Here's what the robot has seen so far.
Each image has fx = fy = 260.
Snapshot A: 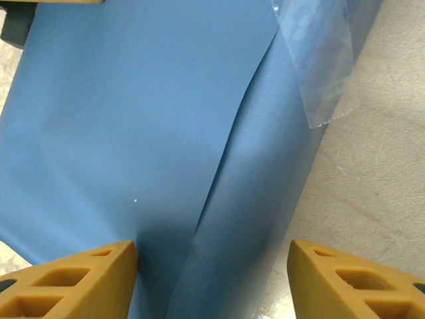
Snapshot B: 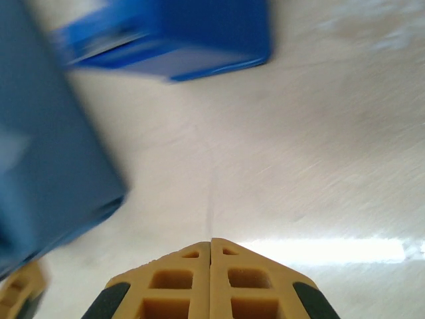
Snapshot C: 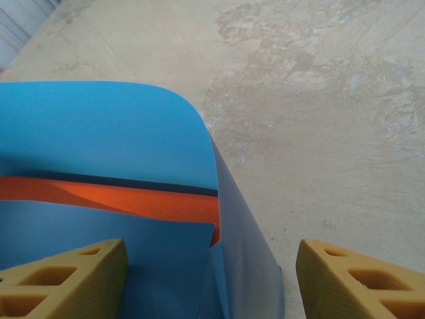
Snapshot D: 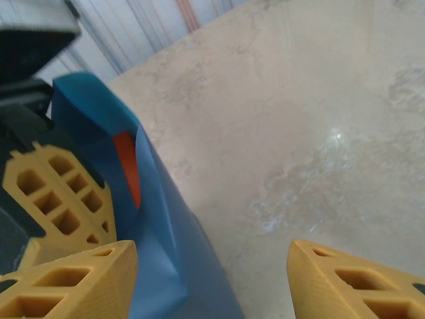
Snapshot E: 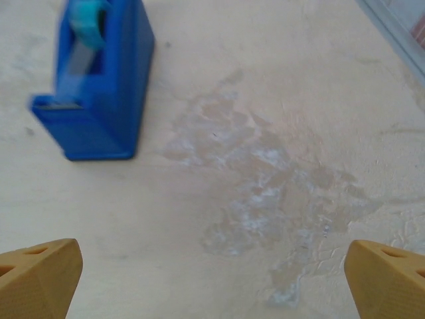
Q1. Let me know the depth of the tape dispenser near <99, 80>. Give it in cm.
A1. Its depth is about 19.7 cm.

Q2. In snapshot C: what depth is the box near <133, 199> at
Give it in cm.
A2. It's about 11.1 cm away.

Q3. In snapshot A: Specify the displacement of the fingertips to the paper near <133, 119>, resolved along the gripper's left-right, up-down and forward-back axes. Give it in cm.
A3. It needs 3.1 cm to the left, 4.0 cm up and 2.8 cm forward.

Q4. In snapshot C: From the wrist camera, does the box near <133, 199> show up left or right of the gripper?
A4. The box near <133, 199>? left.

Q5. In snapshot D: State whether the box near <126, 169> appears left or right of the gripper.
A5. Left, as far as I can tell.

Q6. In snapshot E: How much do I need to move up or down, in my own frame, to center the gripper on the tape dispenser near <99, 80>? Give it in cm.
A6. Looks like 3.6 cm up.

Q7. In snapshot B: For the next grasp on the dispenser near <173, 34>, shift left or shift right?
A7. The dispenser near <173, 34>? left.

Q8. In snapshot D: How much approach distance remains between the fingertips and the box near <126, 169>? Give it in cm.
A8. 8.9 cm along the approach axis.

